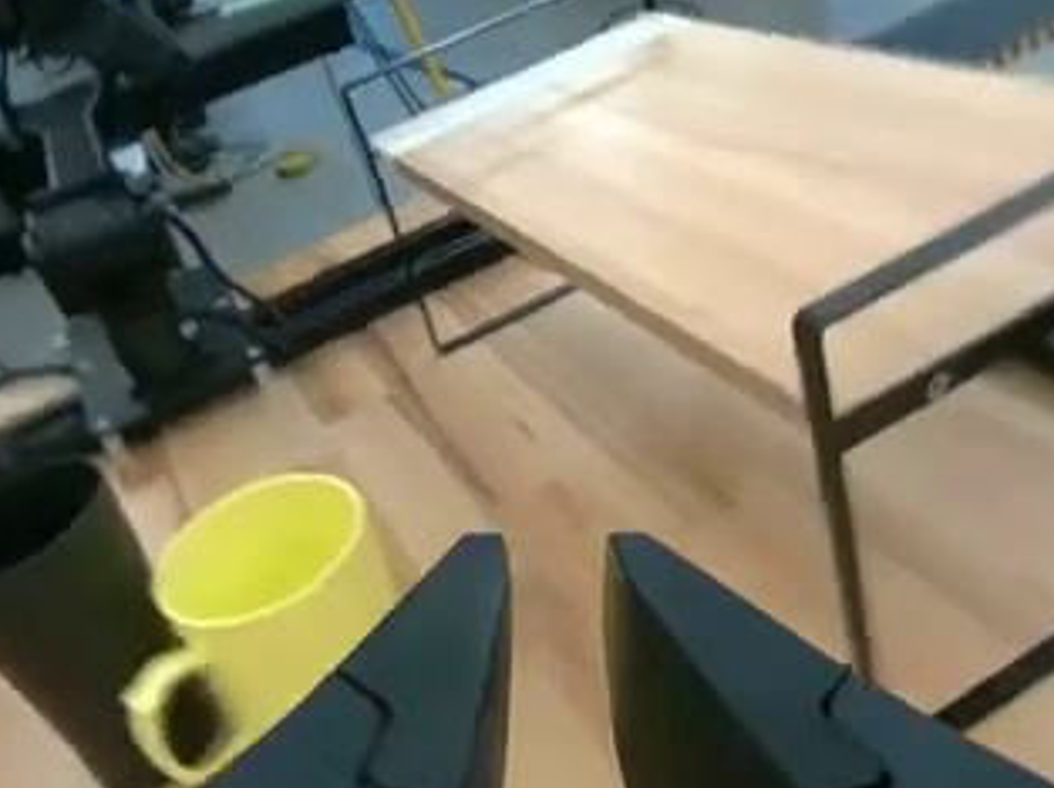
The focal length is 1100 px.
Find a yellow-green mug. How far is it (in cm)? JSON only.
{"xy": [291, 533], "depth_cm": 47.4}
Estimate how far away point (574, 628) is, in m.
0.473
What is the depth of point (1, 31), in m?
0.587
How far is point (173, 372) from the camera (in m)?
0.736
